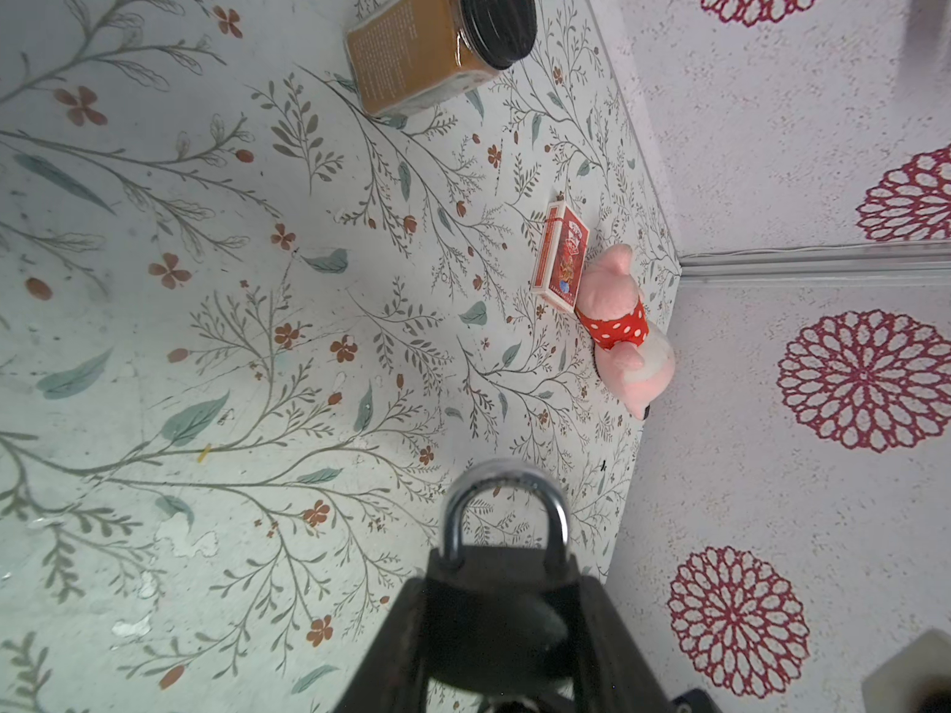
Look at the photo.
1. Quick one: is the dark padlock seen at 501,617 under 2 inches wide?
Yep
2. Next: the dark padlock seen at 501,617 or the plush seen at 631,354, which is closer to the camera?
The dark padlock is closer.
